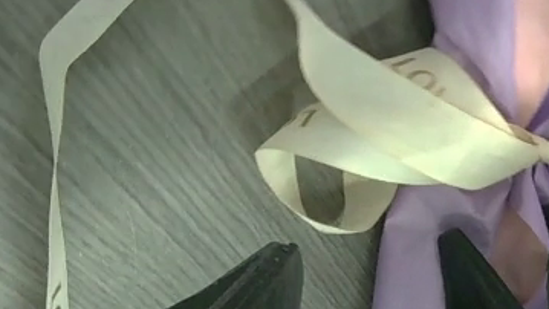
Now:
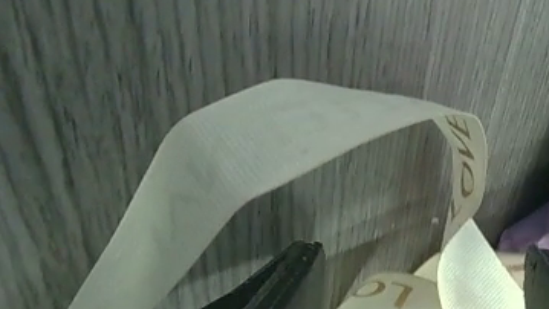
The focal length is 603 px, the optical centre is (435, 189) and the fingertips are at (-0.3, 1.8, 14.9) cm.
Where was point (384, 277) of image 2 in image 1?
[299, 113]
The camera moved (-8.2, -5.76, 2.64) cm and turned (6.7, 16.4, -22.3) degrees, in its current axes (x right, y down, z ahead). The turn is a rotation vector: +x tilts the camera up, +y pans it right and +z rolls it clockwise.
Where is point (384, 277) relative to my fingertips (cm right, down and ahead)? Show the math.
Match in image 1: (299, 113)
Lens distortion: small
Without the rotation = (299, 113) rotated by (-6.7, -16.4, 22.3) degrees = (138, 93)
Disparity in x = 138 - 384 = -246 px
Pixels from centre = 138 - 435 = -297 px
Depth = (focal length * move right - pixels from centre * move ahead) / disparity = (603 * (-8.2) - (-297) * 2.64) / (-246) = (-4944.6 - (-784.08)) / (-246) = -4160.52 / (-246) = 16.9 cm
Right of the camera = (x - centre x) * depth / focal length = (384 - 435) * 16.9 / 603 = -1.4 cm
Down from the camera = (y - centre y) * depth / focal length = (277 - 189) * 16.9 / 603 = 2.5 cm
Offset = (right, down, depth) - fingertips = (-1.4, 2.5, 16.9) - (-0.3, 1.8, 14.9) = (-1.1, 0.7, 2.0) cm
If I closed now, would that point be between the fingertips? no
